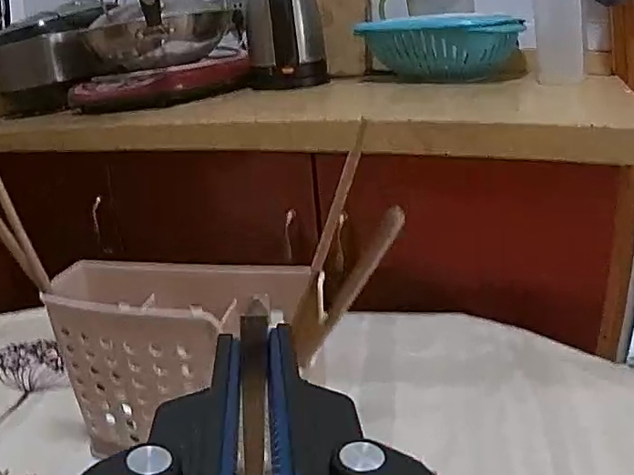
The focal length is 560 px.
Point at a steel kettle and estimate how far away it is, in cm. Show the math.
Pixel: (283, 23)
Edges: (247, 29), (321, 23)
Size in pixels = √((321 − 247)² + (29 − 23)²) = 74 px
Real size ≈ 13.4 cm
Distance = focal length × real size / size in pixels = 560 × 13.4 / 74 = 101.4 cm
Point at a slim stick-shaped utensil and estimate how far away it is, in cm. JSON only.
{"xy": [35, 265], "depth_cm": 34.9}
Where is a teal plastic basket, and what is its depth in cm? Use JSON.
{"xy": [451, 47], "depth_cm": 81.8}
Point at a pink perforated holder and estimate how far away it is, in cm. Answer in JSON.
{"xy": [137, 330], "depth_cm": 33.0}
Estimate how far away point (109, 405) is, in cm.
37.0
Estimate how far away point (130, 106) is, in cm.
96.6
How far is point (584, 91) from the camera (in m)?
0.691
